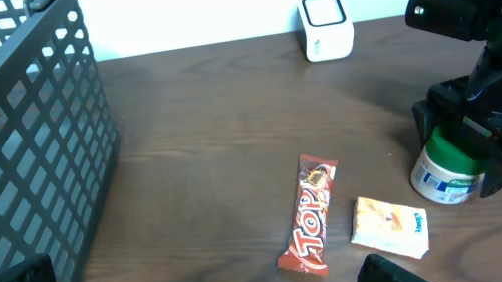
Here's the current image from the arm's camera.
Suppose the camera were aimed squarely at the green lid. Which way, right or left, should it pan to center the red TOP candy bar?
Left
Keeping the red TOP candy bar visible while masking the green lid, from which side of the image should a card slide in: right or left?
Right
